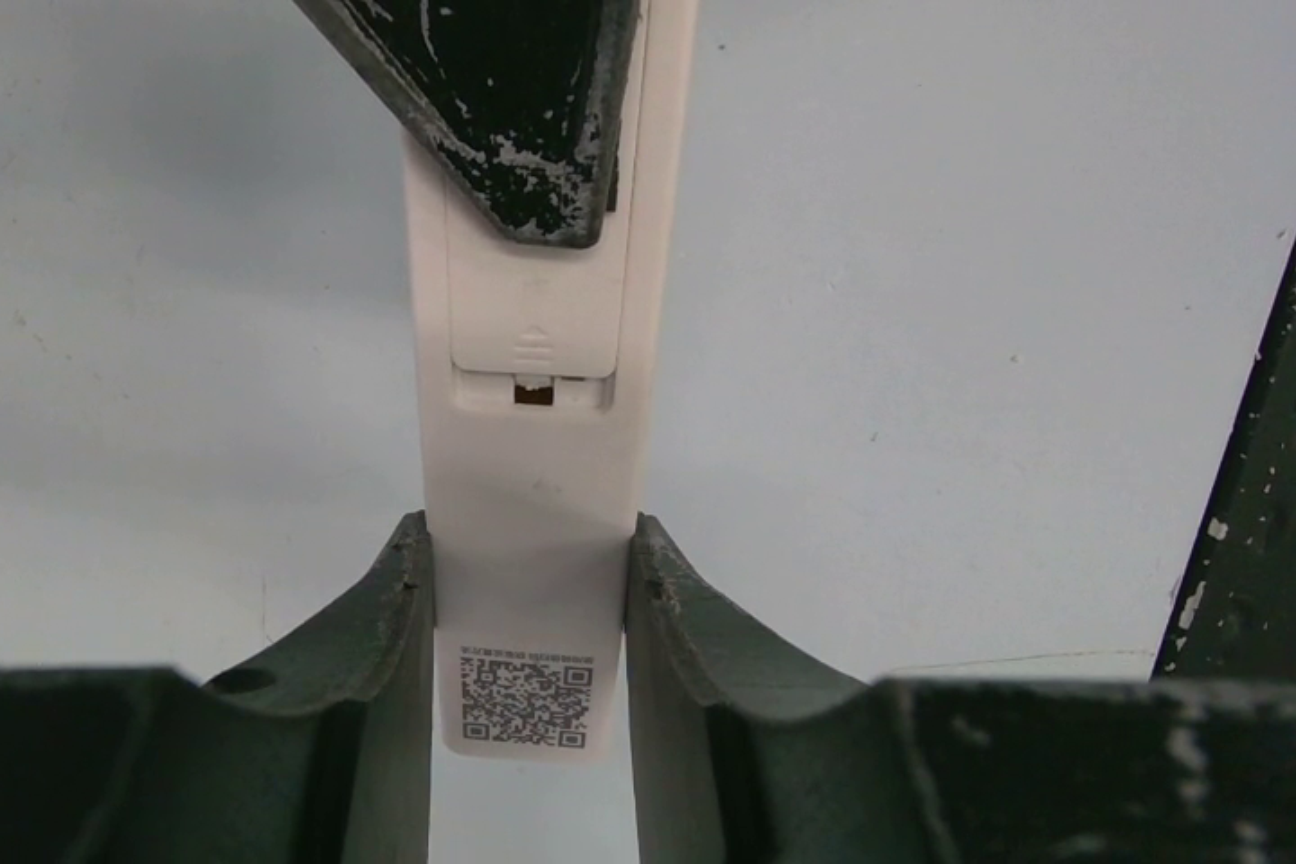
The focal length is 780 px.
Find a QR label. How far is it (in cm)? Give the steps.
Position in the image: (522, 688)
Edges: (464, 693), (589, 704)
Apparent size = sqrt((589 - 464)^2 + (704 - 693)^2) = 125 px
Physical size: about 2.4 cm
Depth = focal length * physical size / apparent size = 780 * 2.4 / 125 = 15.0 cm
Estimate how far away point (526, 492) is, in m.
0.125
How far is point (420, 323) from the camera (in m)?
0.113
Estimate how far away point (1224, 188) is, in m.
0.207
